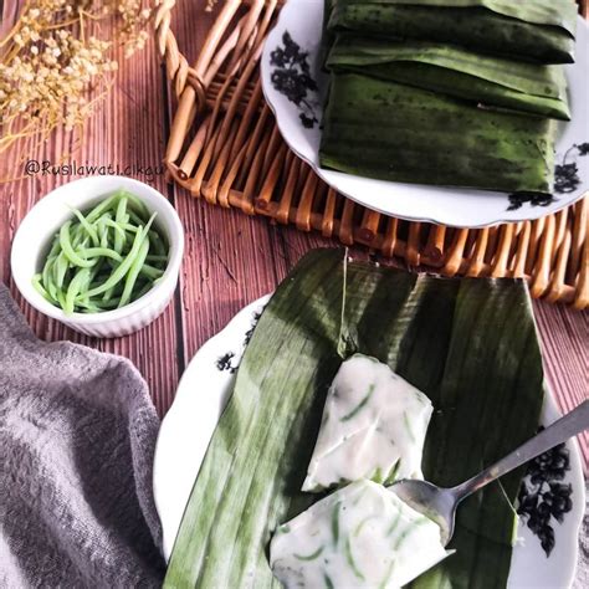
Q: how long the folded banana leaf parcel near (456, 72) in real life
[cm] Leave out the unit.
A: 13.1
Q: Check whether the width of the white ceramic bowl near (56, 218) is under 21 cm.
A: Yep
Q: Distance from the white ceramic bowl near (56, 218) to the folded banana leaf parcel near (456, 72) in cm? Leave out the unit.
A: 23.0
